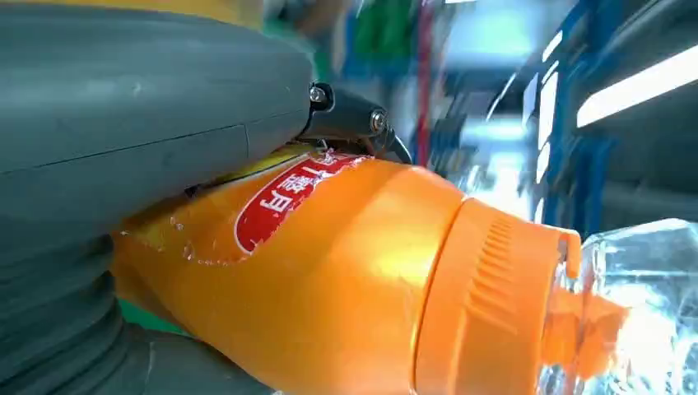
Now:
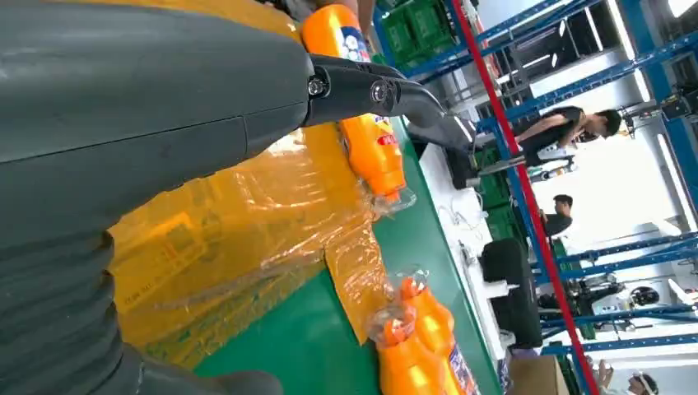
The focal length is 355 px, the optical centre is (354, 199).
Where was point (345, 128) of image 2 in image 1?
hidden
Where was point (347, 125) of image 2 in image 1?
hidden
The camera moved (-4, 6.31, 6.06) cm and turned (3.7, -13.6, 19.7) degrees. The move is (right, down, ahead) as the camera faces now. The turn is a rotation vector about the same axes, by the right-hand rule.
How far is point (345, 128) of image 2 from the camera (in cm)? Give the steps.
Match in image 1: hidden, so can't triangulate
Depth ~ 49.6 cm
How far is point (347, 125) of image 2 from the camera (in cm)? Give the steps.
Match in image 1: hidden, so can't triangulate
Depth ~ 49.1 cm
